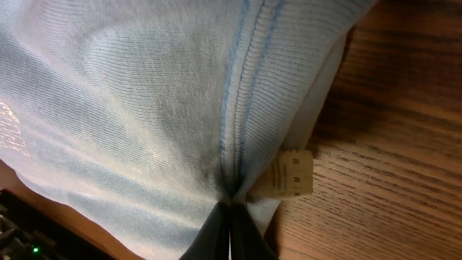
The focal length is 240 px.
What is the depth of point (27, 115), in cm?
16.1
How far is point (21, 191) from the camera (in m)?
0.349
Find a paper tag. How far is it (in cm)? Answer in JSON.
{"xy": [284, 183], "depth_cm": 9.3}
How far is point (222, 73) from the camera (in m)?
0.083
